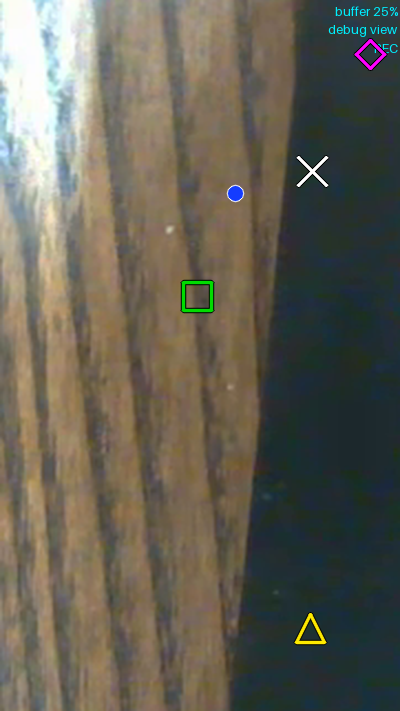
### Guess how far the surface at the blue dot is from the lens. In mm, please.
Estimated at 97 millimetres.

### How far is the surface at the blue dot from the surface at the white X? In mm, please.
Roughly 11 millimetres in a straight line.

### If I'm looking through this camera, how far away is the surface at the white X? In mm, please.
Estimated at 91 millimetres.

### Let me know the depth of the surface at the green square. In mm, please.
Close to 94 millimetres.

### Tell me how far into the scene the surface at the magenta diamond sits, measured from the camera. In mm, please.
That's 80 millimetres.

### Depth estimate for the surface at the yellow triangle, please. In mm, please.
Somewhere near 76 millimetres.

